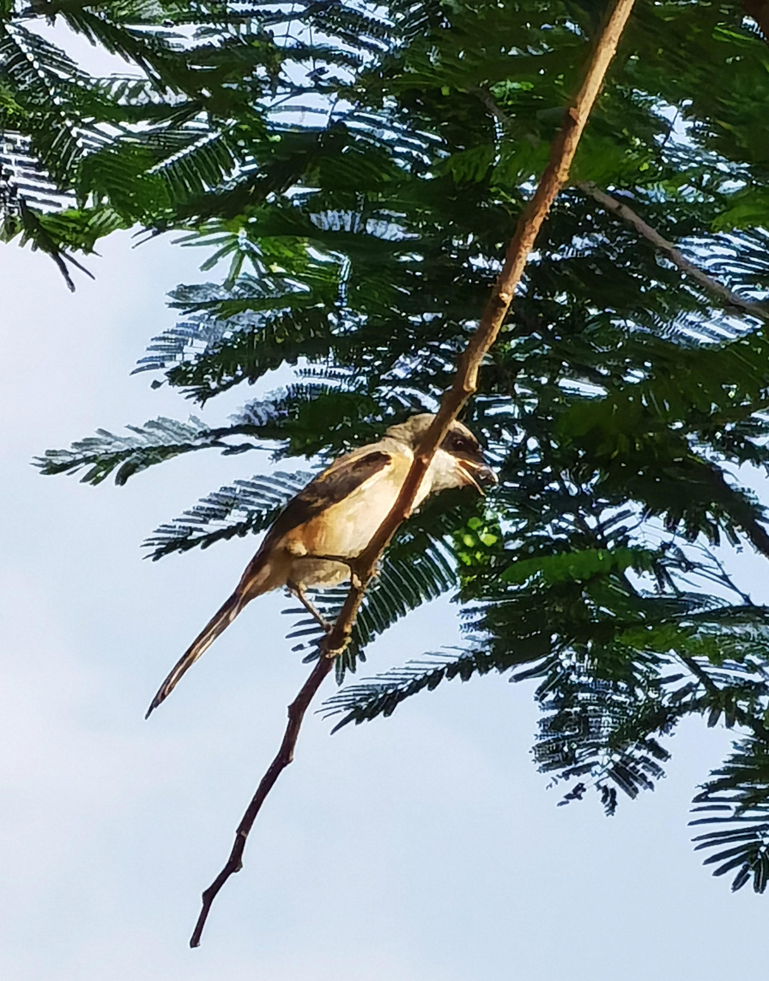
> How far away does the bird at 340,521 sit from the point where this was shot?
About 82.9 cm from the camera.
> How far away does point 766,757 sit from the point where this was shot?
About 70.6 cm from the camera.
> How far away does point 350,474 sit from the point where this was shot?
About 80.4 cm from the camera.
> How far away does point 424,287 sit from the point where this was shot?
About 74.5 cm from the camera.
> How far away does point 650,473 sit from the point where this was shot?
About 74.9 cm from the camera.
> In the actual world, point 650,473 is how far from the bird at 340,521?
Around 15.3 cm, point to point.
